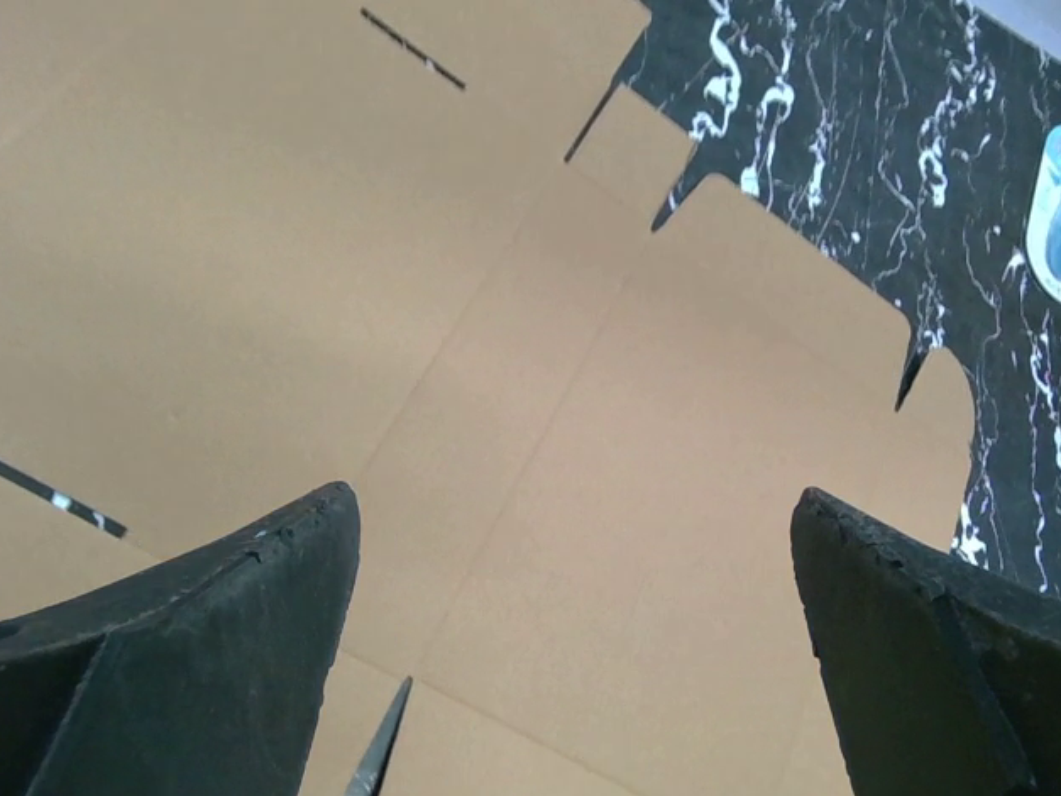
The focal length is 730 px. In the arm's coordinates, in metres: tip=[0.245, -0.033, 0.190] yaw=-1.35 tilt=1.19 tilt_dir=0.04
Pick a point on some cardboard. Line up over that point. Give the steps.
Cardboard: pixel (266, 278)
Spot straight below the gripper: (409, 561)
Error right in the image ~ -0.067 m
Error up in the image ~ 0.116 m
Image right, in the arm's axes = (cos(yaw), sin(yaw)) = (cos(-1.35), sin(-1.35)) = (0.219, -0.976)
Image up, in the arm's axes = (-sin(yaw), cos(yaw)) = (0.976, 0.219)
Move = error right * image right + error up * image up = -0.067 * (0.219, -0.976) + 0.116 * (0.976, 0.219) = (0.099, 0.091) m
Goal = tip + move = (0.245, -0.033) + (0.099, 0.091) = (0.344, 0.058) m
Distance to move = sqrt(0.099**2 + 0.091**2) = 0.134 m
Lined up before the move (within 0.02 m)? 0.134 >= 0.02, so no
